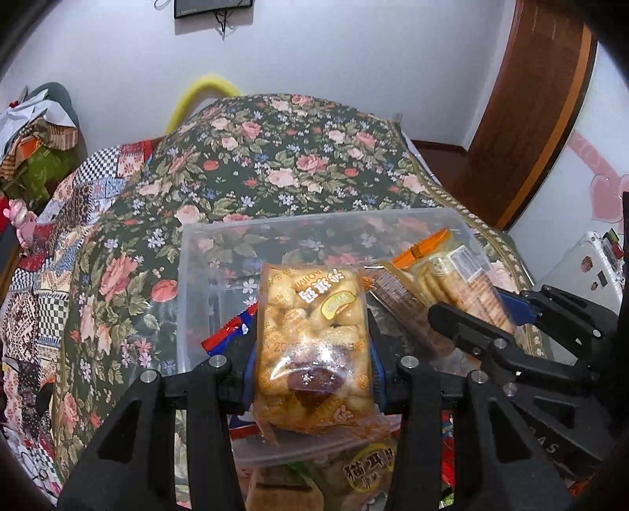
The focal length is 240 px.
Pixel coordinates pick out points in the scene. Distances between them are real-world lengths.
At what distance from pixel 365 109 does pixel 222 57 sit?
971 mm

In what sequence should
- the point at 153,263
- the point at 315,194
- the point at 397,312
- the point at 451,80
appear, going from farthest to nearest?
the point at 451,80 > the point at 315,194 > the point at 153,263 > the point at 397,312

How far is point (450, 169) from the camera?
1.661 metres

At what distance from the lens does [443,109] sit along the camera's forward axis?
4.846ft

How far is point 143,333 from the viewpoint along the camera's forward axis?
0.168 metres

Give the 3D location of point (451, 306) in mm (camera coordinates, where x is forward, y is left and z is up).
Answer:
(111, -71, -28)

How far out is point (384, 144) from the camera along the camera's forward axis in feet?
1.655

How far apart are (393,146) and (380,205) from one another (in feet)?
0.726

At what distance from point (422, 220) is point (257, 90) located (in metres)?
1.338

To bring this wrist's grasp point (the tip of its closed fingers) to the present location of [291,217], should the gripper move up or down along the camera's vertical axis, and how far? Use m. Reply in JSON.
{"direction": "up", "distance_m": 0.061}

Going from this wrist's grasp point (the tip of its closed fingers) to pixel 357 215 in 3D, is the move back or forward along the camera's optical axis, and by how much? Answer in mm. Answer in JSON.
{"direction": "forward", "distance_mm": 58}

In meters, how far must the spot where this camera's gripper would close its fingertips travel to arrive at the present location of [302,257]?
0.087

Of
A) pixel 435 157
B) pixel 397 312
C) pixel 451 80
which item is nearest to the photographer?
pixel 397 312

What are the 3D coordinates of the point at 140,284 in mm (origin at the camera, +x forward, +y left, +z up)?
(193, 174, -30)

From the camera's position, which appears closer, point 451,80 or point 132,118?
point 132,118

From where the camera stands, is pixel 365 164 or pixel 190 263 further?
pixel 365 164

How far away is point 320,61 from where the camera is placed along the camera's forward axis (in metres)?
1.050

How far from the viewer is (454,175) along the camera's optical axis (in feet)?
5.278

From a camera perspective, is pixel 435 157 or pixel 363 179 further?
pixel 435 157

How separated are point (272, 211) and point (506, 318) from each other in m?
0.306

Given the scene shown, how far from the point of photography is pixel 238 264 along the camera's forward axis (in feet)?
0.652

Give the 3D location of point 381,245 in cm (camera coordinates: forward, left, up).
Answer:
(22.2, -6.2, 0.8)

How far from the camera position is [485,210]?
55.60 inches

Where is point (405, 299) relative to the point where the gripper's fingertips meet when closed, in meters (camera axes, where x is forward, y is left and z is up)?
(0.004, -0.054, 0.008)

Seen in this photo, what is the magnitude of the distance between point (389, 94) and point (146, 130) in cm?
156.2

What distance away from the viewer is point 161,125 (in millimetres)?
1049

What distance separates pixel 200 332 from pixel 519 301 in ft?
0.665
